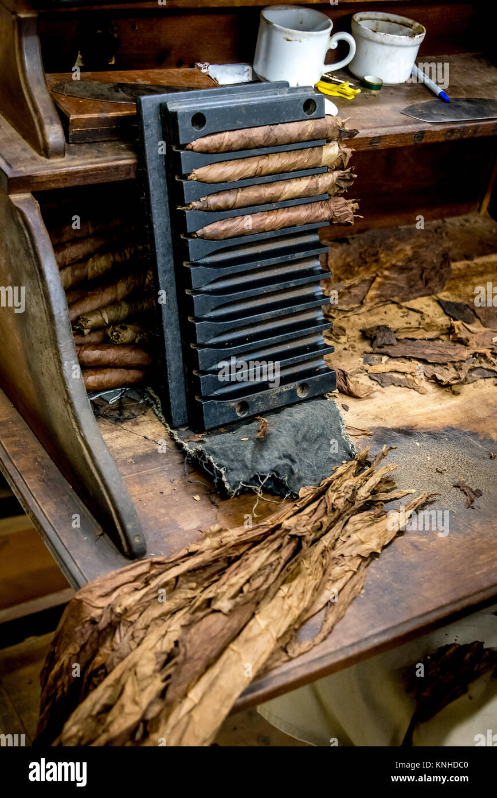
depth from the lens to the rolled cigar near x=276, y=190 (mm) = 1091
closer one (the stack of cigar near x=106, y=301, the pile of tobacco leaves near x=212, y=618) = pile of tobacco leaves
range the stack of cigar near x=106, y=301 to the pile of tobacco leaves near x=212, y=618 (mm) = 441
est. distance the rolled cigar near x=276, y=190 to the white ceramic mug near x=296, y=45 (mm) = 190
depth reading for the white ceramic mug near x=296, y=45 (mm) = 1166
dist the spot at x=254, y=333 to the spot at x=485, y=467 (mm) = 285
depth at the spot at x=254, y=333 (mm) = 1135
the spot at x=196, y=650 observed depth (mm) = 906
